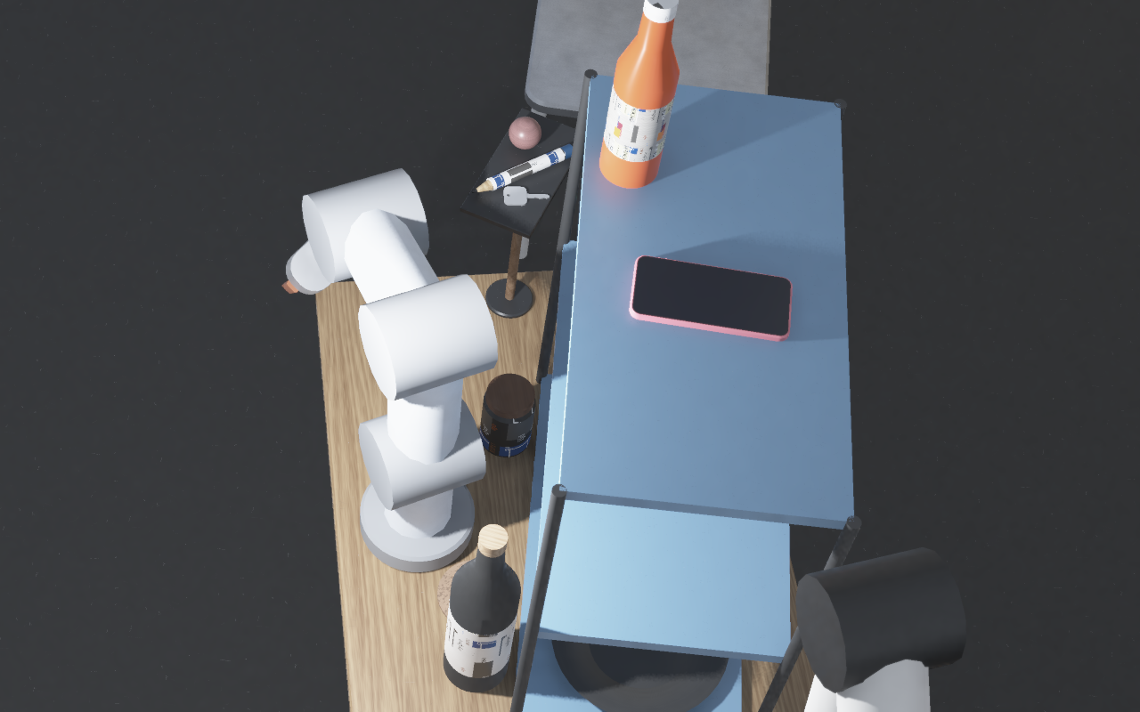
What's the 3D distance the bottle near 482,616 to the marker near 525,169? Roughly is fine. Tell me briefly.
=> That's roughly 0.6 m.
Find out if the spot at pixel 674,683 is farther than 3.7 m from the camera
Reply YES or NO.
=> NO
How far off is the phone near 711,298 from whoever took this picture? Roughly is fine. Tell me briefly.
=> I'd say 1.7 m.
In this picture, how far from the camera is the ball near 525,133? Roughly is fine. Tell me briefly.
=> The depth is 2.2 m.
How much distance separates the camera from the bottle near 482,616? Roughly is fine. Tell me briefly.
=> 1.9 m or so.
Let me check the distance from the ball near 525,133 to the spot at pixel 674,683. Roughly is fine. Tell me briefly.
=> Around 0.7 m, point to point.
